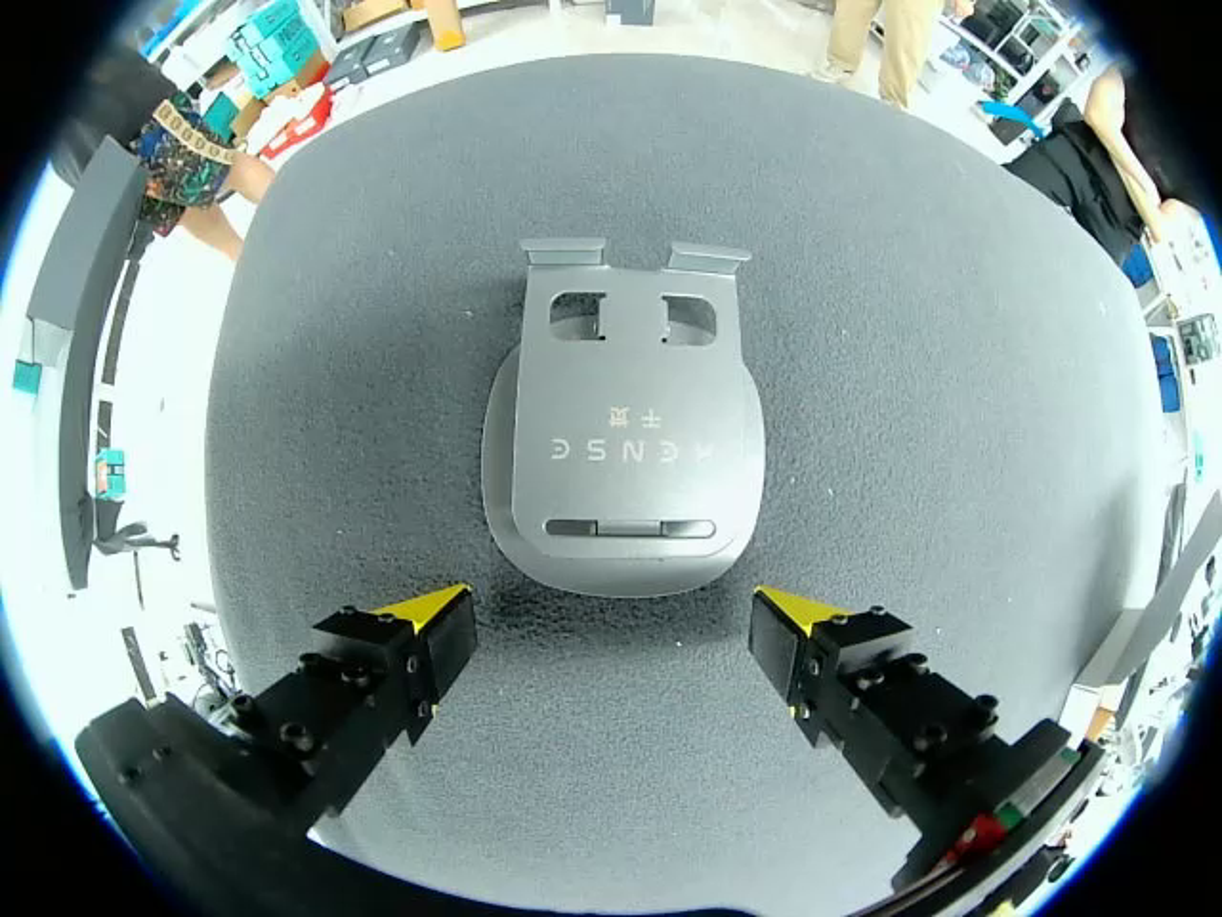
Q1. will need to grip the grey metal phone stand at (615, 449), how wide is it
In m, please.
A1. 0.084

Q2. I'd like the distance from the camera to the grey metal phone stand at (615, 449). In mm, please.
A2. 98

